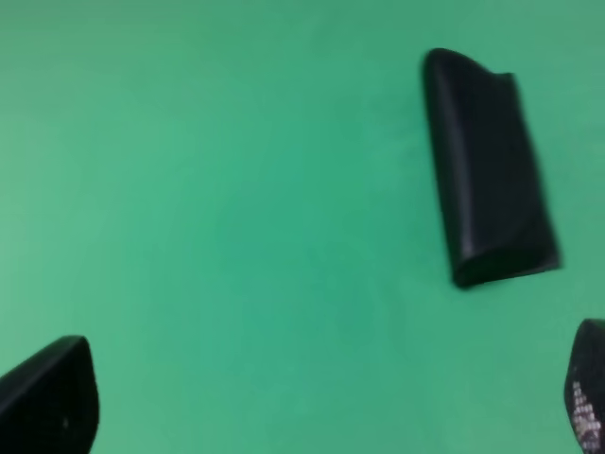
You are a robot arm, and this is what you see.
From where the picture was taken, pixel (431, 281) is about 14.2 inches away.
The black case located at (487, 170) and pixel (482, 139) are 0.9 inches apart.
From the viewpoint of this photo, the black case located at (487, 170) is 13.8 inches away.
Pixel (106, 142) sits 17.6 inches from the camera.
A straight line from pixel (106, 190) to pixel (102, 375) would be 5.4 inches long.
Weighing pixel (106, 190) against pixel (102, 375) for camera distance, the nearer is pixel (102, 375).
